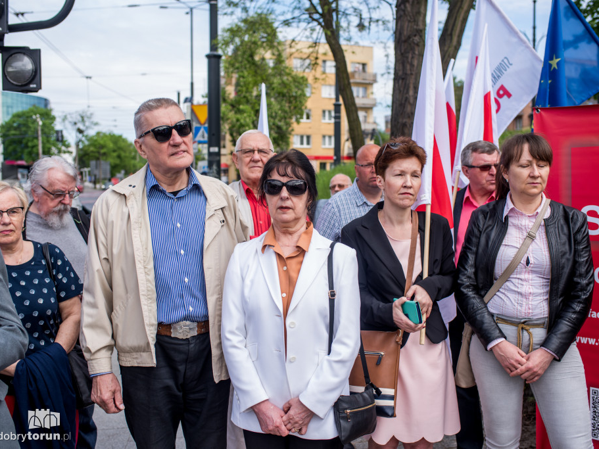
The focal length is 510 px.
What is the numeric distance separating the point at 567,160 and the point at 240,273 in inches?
88.3

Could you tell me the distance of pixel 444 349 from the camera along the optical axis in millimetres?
2877

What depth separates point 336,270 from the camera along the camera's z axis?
2.50 m

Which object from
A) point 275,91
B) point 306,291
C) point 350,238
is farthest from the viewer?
point 275,91

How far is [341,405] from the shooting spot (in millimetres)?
2422

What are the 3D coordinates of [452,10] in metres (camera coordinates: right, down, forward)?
(2.18, -3.06, 7.33)

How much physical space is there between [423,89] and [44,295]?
8.52 feet

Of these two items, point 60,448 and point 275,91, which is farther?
point 275,91

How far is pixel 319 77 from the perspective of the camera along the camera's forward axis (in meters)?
13.1

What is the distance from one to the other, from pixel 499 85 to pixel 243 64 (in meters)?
8.46

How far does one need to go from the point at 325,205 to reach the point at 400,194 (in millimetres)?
1688

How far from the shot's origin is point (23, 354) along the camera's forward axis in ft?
7.37

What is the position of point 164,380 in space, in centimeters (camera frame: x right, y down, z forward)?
(-70, 81, 266)

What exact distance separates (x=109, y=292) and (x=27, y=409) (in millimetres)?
669

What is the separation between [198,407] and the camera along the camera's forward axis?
2785 mm

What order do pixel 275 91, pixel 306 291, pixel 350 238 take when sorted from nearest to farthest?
pixel 306 291
pixel 350 238
pixel 275 91

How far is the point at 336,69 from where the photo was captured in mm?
10635

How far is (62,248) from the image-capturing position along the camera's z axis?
3735 mm

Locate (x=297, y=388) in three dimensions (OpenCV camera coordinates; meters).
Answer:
(-0.01, 0.77, 2.42)

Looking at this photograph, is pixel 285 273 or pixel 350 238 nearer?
pixel 285 273

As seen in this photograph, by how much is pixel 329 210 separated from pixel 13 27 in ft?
10.4

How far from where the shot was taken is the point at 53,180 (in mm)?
3775

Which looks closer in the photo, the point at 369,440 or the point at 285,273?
the point at 285,273
